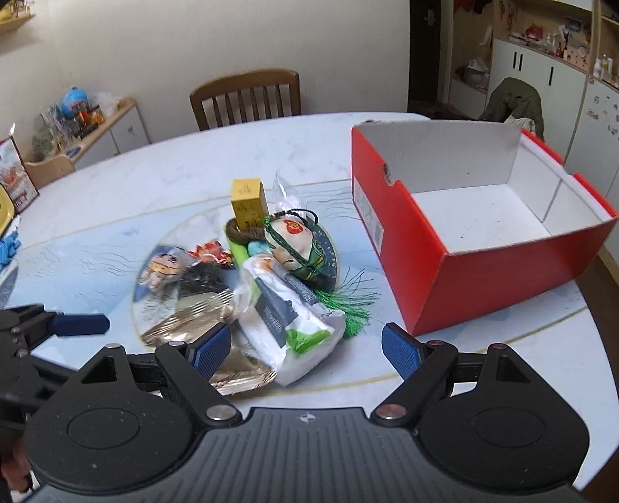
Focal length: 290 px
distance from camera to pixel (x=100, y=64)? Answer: about 83.4 centimetres
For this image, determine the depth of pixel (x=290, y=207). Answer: about 33.3 centimetres
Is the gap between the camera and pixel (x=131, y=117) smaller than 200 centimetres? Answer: yes
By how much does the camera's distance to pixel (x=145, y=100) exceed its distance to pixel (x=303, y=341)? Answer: about 84.0 centimetres
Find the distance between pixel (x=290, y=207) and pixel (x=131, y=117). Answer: about 115.9 centimetres
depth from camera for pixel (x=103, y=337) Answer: about 26.4 centimetres
